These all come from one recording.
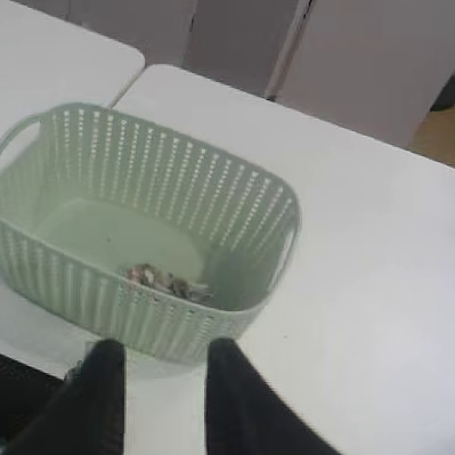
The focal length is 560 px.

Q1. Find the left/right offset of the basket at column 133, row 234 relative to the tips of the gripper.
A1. left: 0.9 inches

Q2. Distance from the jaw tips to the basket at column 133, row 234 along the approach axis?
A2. 13.8 inches

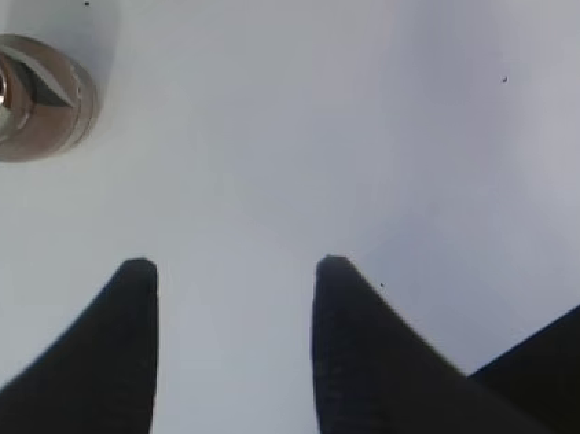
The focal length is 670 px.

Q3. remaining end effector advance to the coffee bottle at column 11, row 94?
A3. 5.0 inches

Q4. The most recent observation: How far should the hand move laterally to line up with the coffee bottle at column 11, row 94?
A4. left: 3.1 inches

